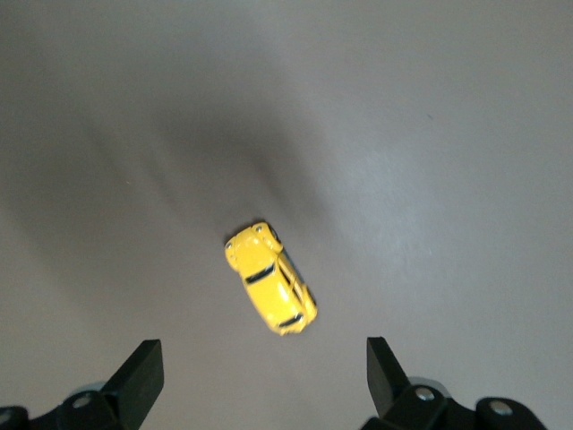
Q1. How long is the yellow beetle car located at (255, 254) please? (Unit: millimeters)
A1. Around 102 millimeters

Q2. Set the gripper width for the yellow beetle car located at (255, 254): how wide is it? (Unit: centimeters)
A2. Around 4.5 centimeters

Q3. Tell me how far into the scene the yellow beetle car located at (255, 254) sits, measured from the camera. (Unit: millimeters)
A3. Around 280 millimeters

